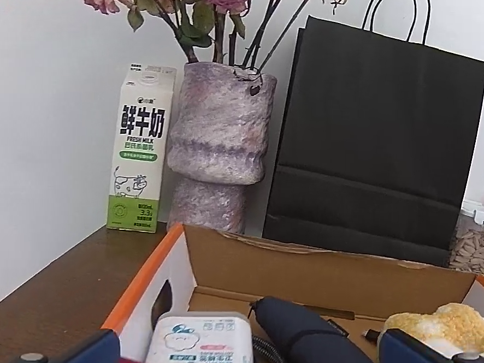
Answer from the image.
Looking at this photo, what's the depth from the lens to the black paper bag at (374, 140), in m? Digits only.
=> 0.490
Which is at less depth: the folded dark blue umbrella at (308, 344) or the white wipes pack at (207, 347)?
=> white wipes pack
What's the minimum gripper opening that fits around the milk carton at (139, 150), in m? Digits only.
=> 0.071
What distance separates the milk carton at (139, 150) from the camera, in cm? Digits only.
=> 52.6
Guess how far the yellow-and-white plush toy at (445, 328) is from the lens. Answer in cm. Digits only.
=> 28.0
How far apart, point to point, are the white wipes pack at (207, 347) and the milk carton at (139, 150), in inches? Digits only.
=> 14.4
